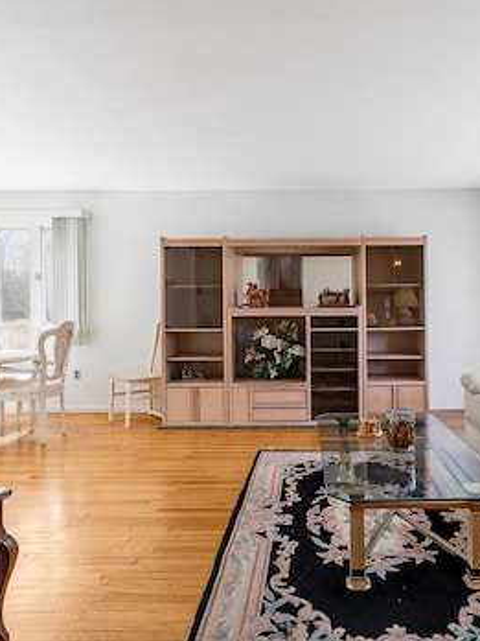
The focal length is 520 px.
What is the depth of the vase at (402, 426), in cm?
292.6
